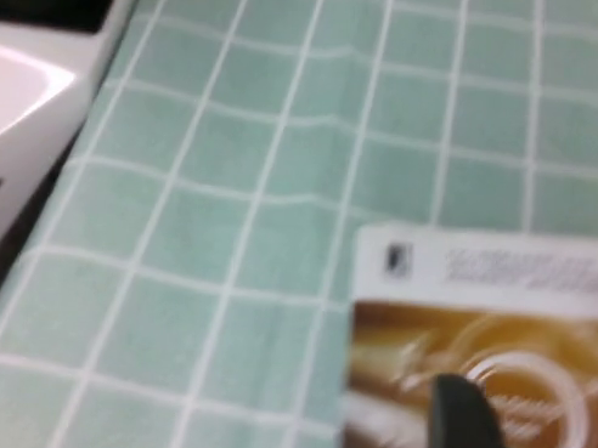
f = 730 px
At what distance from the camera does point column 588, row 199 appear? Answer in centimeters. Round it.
34 centimeters
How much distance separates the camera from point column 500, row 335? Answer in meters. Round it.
0.29 meters
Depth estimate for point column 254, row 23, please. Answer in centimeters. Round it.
40 centimeters
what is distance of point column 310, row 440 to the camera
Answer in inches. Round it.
11 inches
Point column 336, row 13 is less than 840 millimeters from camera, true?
yes
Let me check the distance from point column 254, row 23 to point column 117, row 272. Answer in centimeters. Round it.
17 centimeters
